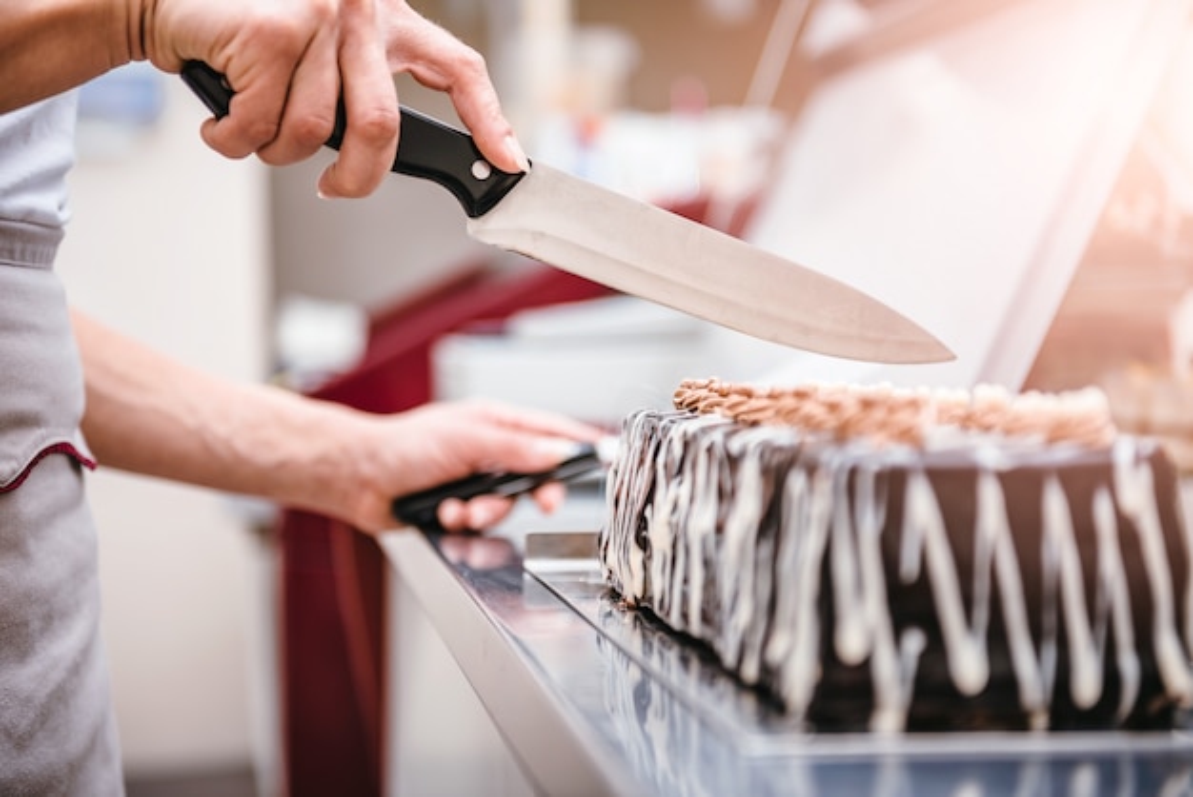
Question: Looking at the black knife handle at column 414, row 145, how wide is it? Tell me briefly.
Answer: The width of the black knife handle at column 414, row 145 is 24 millimetres.

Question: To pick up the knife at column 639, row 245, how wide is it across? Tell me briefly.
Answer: Measured across, the knife at column 639, row 245 comes to 36 millimetres.

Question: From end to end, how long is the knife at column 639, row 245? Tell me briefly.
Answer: The real-world length of the knife at column 639, row 245 comes to approximately 327 millimetres.

